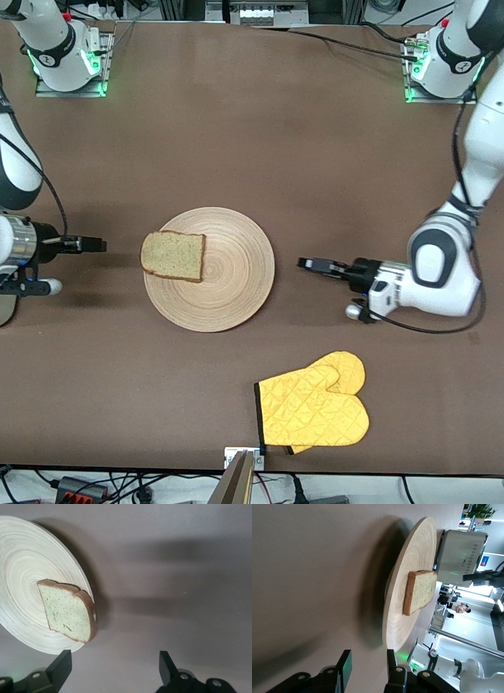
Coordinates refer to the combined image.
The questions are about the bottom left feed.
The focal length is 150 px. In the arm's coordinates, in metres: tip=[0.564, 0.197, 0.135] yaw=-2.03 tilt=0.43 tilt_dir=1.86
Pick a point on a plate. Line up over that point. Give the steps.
Plate: at (23, 575)
Spot straight below the gripper: (143, 603)
Error right in the picture: about -0.265 m
Error up in the picture: about 0.040 m
Picture right, in the arm's axes = (cos(yaw), sin(yaw)) = (cos(-2.03), sin(-2.03)) = (-0.443, -0.896)
Picture up, in the arm's axes = (-sin(yaw), cos(yaw)) = (0.896, -0.443)
Move = error right * picture right + error up * picture up = -0.265 * (-0.443, -0.896) + 0.040 * (0.896, -0.443) = (0.153, 0.220) m
Goal = tip + move = (0.564, 0.197) + (0.153, 0.220) = (0.717, 0.417) m
Distance to move = sqrt(0.153^2 + 0.220^2) = 0.268 m
Lined up to begin with (within 0.02 m)? 0.268 >= 0.02, so no
